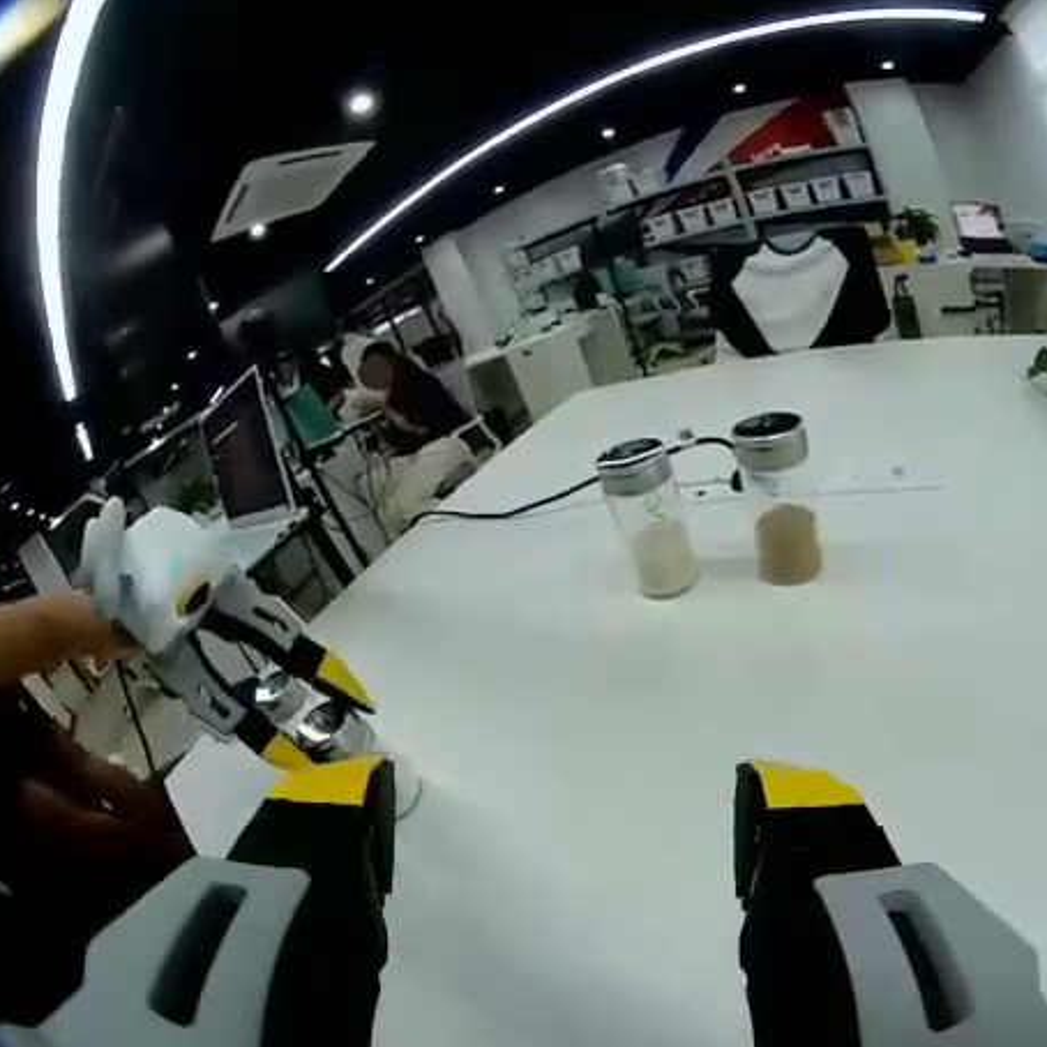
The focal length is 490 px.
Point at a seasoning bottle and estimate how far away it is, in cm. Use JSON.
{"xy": [633, 469], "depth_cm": 34.0}
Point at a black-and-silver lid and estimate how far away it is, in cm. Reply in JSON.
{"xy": [771, 443], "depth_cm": 29.7}
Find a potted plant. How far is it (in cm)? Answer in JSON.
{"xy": [916, 227], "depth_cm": 175.9}
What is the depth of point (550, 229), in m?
4.56
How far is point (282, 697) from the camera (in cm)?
31.6
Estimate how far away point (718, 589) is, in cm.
37.7
